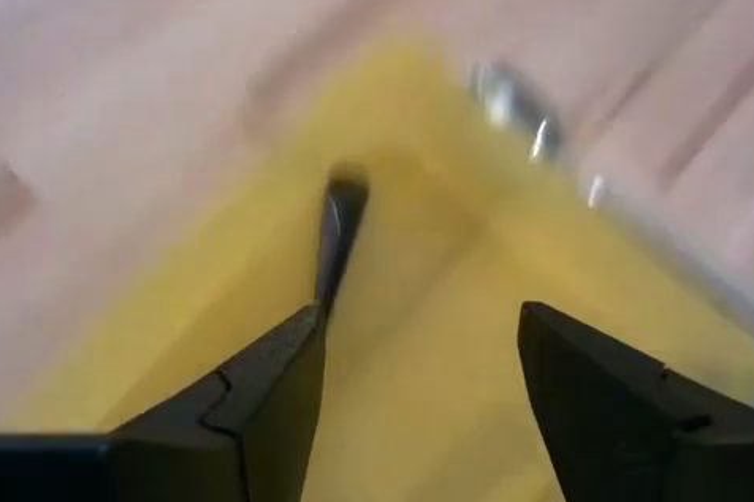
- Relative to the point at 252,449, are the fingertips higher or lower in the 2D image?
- higher
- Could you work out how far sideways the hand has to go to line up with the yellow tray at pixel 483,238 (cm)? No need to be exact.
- 4 cm right
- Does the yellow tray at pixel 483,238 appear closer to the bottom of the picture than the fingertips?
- no
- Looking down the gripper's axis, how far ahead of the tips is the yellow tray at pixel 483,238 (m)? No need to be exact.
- 0.12 m
